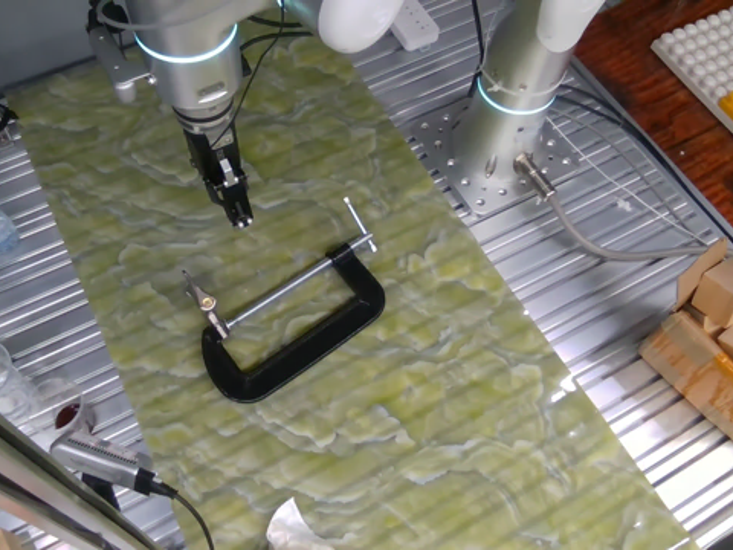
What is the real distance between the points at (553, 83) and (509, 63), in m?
0.079
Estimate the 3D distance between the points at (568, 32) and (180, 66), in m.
0.543
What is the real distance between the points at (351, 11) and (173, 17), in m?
0.160
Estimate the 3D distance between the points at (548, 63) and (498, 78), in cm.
8.0
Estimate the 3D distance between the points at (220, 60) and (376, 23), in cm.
16.1
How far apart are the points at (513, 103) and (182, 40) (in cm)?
58.2
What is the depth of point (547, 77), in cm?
102.0
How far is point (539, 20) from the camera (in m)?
0.922
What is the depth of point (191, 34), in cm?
65.1
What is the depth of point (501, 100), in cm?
107.4
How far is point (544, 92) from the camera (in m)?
1.049
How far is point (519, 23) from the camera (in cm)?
95.8
